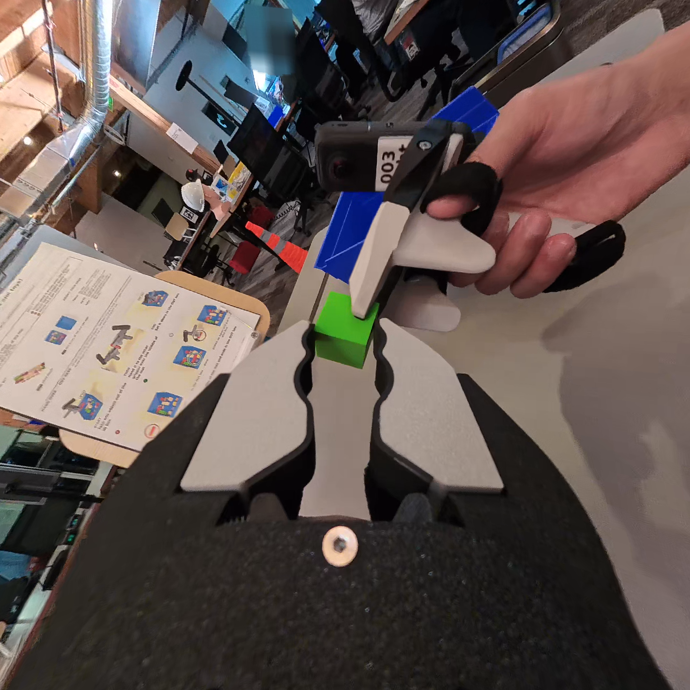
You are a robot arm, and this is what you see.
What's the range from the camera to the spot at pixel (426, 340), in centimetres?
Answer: Maybe 40.0 cm.
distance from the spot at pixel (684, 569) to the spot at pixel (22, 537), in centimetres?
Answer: 368.7 cm or so.
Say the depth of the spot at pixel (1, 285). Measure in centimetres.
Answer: I'd say 441.7 cm.
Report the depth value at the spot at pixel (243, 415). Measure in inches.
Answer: I'd say 3.1 in.
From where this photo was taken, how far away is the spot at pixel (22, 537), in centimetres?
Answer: I'd estimate 225.6 cm.
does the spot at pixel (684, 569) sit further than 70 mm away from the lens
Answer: Yes
